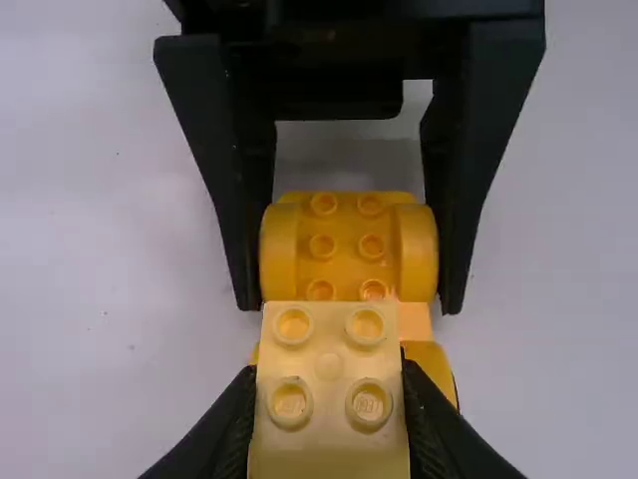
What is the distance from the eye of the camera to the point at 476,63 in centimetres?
9.6

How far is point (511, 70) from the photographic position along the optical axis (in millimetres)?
97

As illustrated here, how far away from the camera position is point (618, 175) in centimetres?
16.6

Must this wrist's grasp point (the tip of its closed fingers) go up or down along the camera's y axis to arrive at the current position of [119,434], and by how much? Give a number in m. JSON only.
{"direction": "down", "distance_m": 0.028}

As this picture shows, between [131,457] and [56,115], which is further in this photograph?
[56,115]

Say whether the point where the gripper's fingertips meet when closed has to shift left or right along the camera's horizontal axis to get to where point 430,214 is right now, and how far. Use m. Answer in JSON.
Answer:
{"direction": "right", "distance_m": 0.032}

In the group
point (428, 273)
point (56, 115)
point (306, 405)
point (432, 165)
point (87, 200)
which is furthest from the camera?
point (56, 115)

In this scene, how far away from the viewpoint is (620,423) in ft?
0.407

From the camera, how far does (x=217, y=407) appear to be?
0.071m

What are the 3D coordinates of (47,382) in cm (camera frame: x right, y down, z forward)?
(-9.7, 4.8, 13.3)

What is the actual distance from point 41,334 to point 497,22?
0.176 meters

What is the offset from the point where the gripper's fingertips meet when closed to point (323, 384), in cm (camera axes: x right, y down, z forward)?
(-0.1, -0.4, -1.1)

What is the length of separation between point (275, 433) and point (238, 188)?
2.57 inches

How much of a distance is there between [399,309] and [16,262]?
150mm

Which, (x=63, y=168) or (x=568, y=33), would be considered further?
(x=568, y=33)

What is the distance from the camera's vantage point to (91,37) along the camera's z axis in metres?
0.211

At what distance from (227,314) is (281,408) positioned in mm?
65

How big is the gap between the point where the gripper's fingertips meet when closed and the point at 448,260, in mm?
51

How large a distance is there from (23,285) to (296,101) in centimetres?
12.7

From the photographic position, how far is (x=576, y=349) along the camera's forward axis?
13.4 centimetres

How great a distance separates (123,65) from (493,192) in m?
0.194

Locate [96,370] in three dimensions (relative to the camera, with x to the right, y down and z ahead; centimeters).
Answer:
(-8.1, 4.4, 13.4)

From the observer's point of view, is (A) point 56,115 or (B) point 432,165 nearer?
(B) point 432,165

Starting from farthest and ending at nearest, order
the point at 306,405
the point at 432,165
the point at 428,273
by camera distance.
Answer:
the point at 432,165, the point at 428,273, the point at 306,405

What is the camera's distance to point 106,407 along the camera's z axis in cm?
12.9

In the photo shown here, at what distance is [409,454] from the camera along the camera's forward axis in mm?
81

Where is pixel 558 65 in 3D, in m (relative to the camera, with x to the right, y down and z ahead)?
(0.117, -0.090, 0.195)
